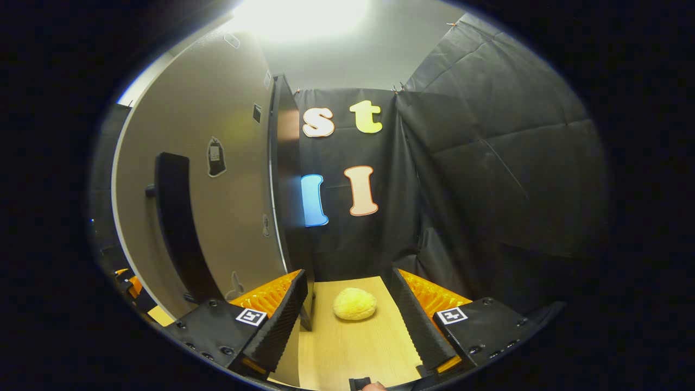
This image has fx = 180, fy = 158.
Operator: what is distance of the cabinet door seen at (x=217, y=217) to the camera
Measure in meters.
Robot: 0.148 meters.
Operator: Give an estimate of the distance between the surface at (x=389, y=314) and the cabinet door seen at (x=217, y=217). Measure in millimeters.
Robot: Approximately 616 millimeters.
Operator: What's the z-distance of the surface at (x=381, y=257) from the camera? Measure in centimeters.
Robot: It's roughly 87.8 centimeters from the lens.
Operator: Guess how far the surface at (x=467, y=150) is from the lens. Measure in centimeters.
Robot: 45.8 centimeters, roughly.
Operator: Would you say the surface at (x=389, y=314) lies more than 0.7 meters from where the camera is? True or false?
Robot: false
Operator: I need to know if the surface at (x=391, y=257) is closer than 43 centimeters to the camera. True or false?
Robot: false
